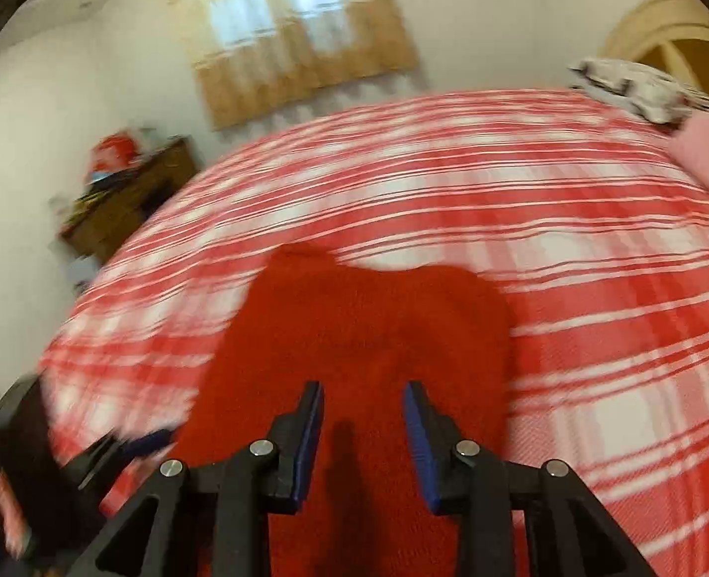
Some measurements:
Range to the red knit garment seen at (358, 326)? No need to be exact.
Around 19 cm.
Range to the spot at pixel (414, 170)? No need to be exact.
Around 42 cm.
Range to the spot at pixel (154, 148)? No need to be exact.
Around 189 cm.
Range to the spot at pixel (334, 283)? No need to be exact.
Around 22 cm.
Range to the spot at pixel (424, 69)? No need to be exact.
Around 154 cm.
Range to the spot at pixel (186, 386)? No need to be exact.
Around 25 cm.
